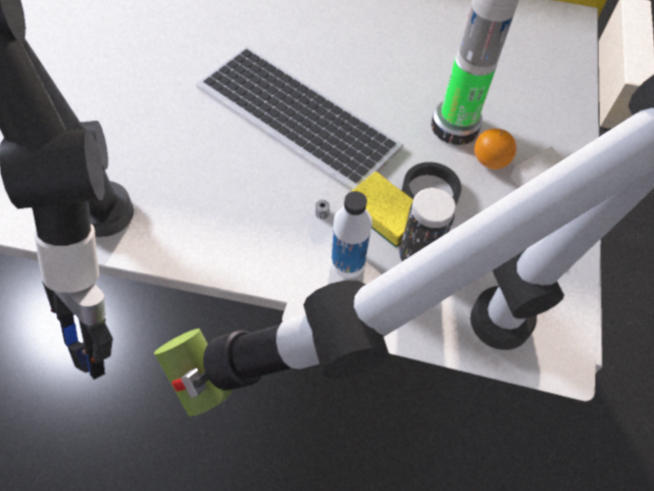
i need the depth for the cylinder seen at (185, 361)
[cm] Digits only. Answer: 72.9
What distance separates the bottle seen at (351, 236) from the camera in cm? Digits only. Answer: 84.6
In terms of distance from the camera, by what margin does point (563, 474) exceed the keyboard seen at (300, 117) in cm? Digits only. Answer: 45.8
